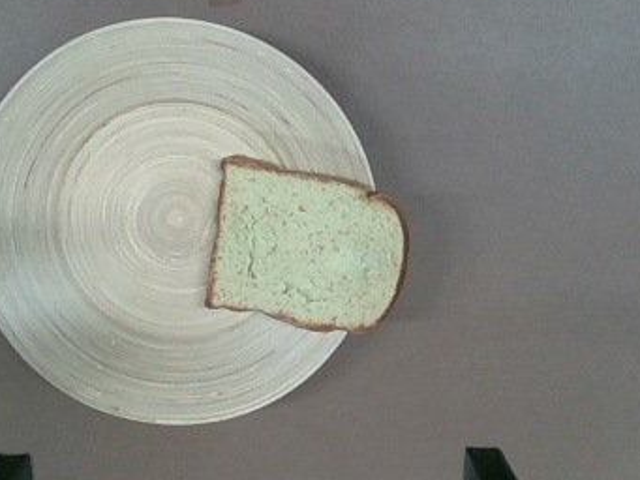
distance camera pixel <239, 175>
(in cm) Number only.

53.0

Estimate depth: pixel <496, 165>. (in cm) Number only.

55.9

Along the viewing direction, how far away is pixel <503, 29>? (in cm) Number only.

53.9

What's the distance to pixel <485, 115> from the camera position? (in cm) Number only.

55.2

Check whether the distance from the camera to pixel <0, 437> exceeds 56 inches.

no

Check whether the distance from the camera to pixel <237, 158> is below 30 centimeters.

no

